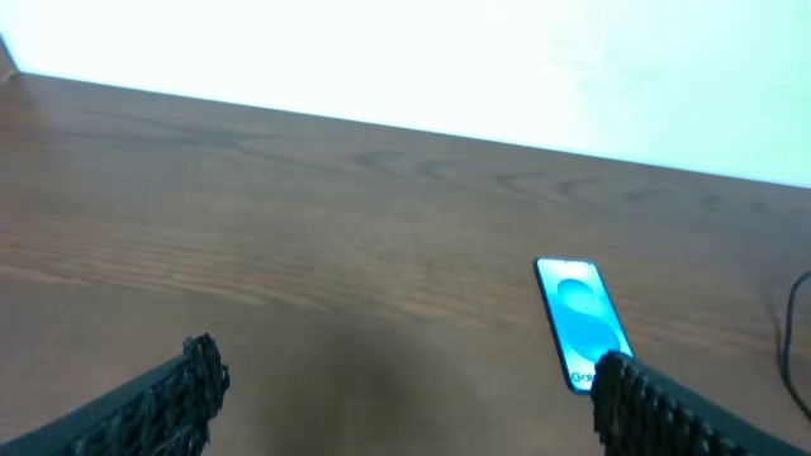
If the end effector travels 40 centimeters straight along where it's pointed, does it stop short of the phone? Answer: no
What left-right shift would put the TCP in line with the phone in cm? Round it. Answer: right: 18 centimeters
